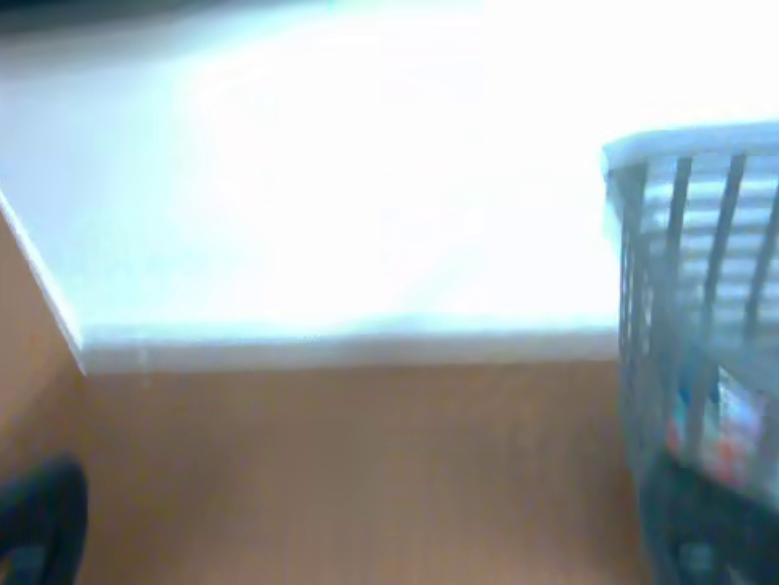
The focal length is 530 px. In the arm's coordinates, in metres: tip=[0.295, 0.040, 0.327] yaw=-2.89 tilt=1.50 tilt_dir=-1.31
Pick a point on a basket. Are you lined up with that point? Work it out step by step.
Basket: pixel (757, 203)
Where the gripper would land if lowered vertically: below the picture
Offset right in the picture ~ 0.282 m
Offset up in the picture ~ 0.321 m
Picture right, in the arm's axes = (cos(yaw), sin(yaw)) = (cos(-2.89), sin(-2.89)) = (-0.969, -0.249)
Picture up, in the arm's axes = (-sin(yaw), cos(yaw)) = (0.249, -0.969)
Move = offset right * picture right + offset up * picture up = 0.282 * (-0.969, -0.249) + 0.321 * (0.249, -0.969) = (-0.193, -0.381) m
Goal = tip + move = (0.295, 0.040) + (-0.193, -0.381) = (0.102, -0.341) m
Length of the move = sqrt((-0.193)**2 + (-0.381)**2) = 0.427 m
Lined up (within 0.02 m)? 0.427 >= 0.02, so no
